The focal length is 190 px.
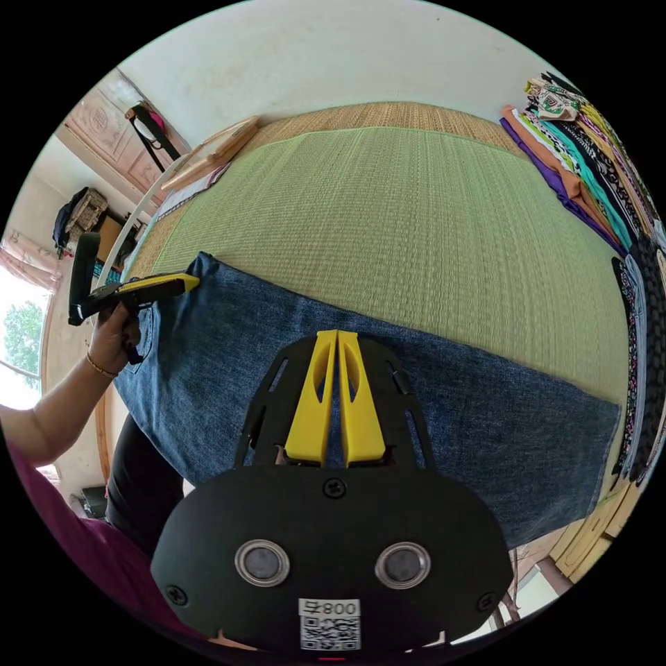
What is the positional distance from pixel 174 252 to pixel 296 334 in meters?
0.482

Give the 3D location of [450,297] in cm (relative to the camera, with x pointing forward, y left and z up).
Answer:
(21.0, -13.9, 4.9)

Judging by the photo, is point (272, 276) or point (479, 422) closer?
point (479, 422)

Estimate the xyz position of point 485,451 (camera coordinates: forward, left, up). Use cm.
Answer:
(15.4, -16.4, -12.3)

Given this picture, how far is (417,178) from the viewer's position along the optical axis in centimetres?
26.2

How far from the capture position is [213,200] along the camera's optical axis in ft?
1.330

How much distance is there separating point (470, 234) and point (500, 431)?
0.864 feet

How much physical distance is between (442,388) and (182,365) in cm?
37.1

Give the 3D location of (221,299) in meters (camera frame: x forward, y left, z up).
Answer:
(0.279, 0.185, 0.063)

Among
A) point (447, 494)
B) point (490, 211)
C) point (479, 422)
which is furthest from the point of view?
point (490, 211)

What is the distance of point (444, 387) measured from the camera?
0.589ft

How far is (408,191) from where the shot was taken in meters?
0.259

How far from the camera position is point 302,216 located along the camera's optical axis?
0.296 metres

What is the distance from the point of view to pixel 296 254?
0.278m

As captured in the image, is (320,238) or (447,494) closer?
(447,494)

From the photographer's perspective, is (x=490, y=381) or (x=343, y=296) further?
(x=343, y=296)

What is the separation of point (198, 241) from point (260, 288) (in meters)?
0.300

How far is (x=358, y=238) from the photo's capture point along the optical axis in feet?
0.846

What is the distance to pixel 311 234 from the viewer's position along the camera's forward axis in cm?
28.1

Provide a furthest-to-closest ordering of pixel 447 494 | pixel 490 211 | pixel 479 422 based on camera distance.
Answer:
pixel 490 211 > pixel 479 422 > pixel 447 494

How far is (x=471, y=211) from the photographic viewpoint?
22.8 cm

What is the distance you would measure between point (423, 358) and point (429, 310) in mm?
62

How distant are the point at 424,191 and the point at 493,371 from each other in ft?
0.976
